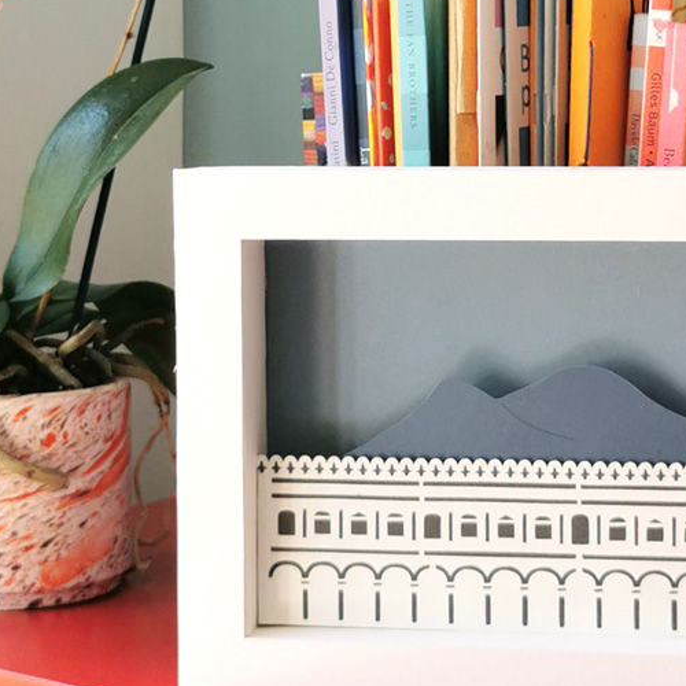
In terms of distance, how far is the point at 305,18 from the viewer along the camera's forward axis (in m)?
1.30

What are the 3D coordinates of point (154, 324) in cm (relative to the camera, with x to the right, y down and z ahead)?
(-15, -2, 102)

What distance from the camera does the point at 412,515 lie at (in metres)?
0.73

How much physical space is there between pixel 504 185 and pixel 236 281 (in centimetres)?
15

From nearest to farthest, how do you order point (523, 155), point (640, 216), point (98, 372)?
1. point (640, 216)
2. point (523, 155)
3. point (98, 372)

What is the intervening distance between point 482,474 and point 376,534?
0.07 meters

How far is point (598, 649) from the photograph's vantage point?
0.68 m

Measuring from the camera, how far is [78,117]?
0.86m

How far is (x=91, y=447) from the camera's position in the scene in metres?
0.91

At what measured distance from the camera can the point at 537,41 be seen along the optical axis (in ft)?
2.56

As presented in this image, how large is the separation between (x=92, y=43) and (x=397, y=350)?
0.72m

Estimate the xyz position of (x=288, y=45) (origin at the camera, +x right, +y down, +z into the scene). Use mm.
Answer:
(-56, -303, 1311)

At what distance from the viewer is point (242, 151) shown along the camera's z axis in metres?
1.36

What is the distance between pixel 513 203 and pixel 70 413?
1.23 ft

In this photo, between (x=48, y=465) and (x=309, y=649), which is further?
(x=48, y=465)

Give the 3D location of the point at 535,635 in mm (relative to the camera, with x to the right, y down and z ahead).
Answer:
(104, 157, 707)

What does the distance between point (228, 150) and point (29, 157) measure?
209 millimetres

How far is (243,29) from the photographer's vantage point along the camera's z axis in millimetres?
1347

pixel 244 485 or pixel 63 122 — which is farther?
pixel 63 122

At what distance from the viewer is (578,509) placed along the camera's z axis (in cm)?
71

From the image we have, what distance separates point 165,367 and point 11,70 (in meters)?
0.42

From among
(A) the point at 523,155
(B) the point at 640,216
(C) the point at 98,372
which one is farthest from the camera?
(C) the point at 98,372

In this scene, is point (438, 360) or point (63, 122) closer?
point (438, 360)
